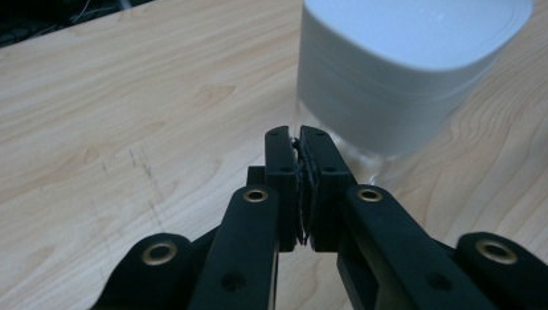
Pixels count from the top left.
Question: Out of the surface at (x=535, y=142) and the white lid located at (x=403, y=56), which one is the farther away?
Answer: the surface at (x=535, y=142)

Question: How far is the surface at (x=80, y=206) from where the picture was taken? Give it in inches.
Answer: 7.5 inches

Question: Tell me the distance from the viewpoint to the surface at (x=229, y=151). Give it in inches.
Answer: 8.5 inches

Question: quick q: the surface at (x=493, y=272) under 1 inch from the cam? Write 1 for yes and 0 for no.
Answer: 0

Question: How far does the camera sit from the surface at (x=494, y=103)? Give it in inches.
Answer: 9.5 inches

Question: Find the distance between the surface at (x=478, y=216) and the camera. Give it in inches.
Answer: 7.3 inches

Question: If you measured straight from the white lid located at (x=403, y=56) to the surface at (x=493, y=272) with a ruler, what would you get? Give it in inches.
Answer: 2.7 inches

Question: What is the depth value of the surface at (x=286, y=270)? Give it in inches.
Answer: 6.6 inches

